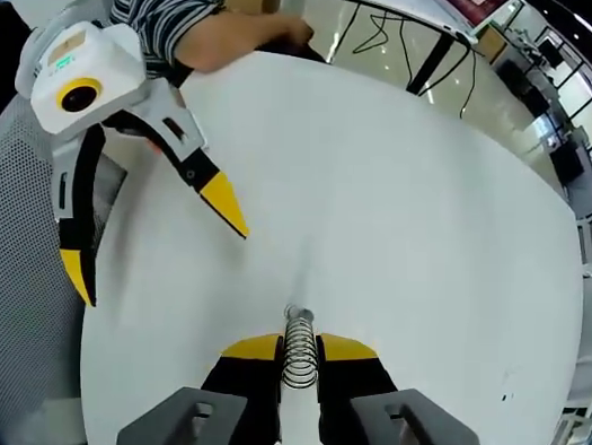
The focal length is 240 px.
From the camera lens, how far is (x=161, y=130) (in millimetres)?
130

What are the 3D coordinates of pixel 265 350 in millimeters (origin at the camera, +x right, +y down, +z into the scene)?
(-12, 53, 88)

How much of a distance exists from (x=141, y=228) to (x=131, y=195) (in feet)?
0.144

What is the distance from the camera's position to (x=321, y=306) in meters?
0.206

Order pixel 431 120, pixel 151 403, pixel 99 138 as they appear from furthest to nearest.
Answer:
pixel 431 120
pixel 151 403
pixel 99 138

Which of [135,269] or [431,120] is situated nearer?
[135,269]

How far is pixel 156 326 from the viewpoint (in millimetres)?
177

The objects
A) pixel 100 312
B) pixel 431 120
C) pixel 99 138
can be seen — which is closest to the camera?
pixel 99 138

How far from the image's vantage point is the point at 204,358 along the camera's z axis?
0.573 feet

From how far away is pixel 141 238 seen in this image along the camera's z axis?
0.664ft

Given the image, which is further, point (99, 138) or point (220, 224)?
point (220, 224)

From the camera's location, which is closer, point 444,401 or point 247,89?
point 444,401

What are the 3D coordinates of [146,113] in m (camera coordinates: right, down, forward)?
(-0.097, -0.073, 0.123)

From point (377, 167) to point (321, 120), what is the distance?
90 mm

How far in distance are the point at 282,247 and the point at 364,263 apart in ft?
0.269

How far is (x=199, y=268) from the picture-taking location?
0.664ft

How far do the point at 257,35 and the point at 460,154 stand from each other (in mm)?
387

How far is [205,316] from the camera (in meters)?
0.188

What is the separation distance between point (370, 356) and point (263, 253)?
151mm

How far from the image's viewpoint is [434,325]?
0.694 ft

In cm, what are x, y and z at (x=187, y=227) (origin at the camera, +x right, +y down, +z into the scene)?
(-10.4, 0.4, 21.4)

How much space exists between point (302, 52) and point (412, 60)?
5.220 feet

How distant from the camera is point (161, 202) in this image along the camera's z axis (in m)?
0.218
